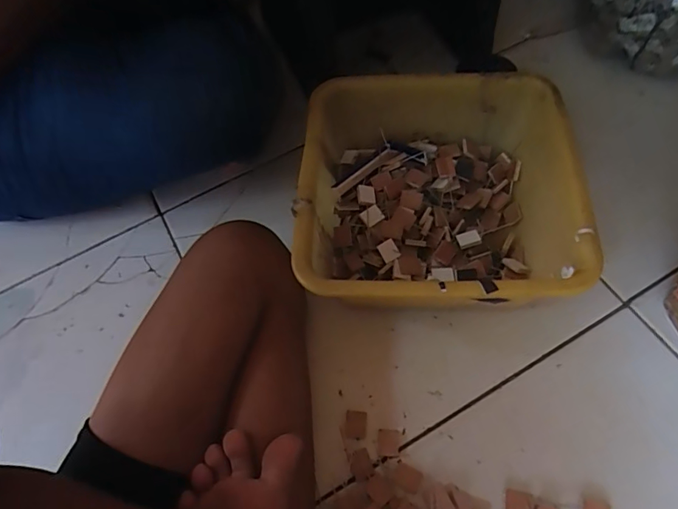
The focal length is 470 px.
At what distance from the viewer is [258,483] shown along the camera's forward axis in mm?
357

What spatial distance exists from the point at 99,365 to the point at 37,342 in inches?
3.21

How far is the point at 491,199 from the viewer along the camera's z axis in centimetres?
54.7

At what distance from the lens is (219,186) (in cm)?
60.5

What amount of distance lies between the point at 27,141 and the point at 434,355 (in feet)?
1.684

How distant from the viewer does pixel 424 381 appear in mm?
476

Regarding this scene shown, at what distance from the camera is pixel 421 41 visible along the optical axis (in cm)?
77.4

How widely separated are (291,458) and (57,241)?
443mm

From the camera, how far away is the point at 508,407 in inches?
18.10

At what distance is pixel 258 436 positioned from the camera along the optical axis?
1.291ft

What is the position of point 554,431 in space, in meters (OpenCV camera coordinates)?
(0.205, 0.168, 0.446)

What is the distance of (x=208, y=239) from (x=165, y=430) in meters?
0.179

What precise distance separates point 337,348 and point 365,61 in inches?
18.81

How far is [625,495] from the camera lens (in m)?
0.412

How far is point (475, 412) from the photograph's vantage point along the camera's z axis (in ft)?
1.508

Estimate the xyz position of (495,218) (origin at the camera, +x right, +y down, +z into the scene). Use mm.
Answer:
(182, -42, 547)

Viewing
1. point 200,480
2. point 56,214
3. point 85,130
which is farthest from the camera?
point 56,214

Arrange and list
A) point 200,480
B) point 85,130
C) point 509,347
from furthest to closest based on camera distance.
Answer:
point 85,130 → point 509,347 → point 200,480

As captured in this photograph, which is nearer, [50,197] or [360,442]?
[360,442]

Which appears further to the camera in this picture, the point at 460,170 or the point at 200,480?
the point at 460,170

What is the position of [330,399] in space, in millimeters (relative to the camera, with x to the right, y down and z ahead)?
(-9, 147, 476)

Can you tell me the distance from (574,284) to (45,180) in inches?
23.44

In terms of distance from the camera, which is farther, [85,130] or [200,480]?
[85,130]
